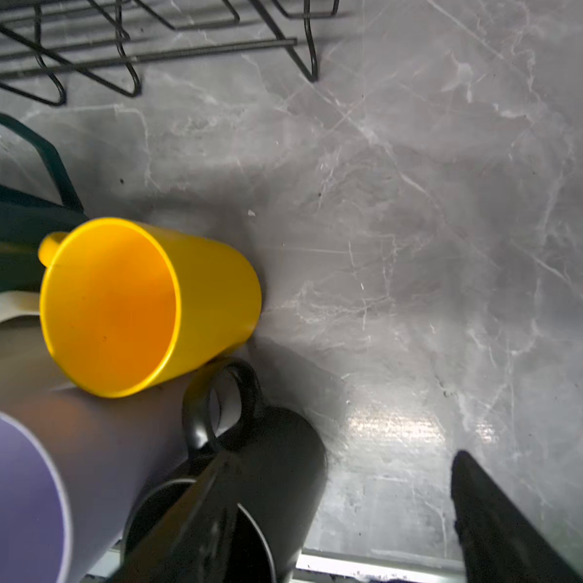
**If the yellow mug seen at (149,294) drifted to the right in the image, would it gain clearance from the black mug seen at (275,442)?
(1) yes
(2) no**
(2)

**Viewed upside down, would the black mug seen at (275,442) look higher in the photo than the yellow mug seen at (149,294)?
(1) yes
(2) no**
(1)

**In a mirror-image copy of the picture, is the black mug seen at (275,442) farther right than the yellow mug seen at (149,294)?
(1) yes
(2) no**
(2)

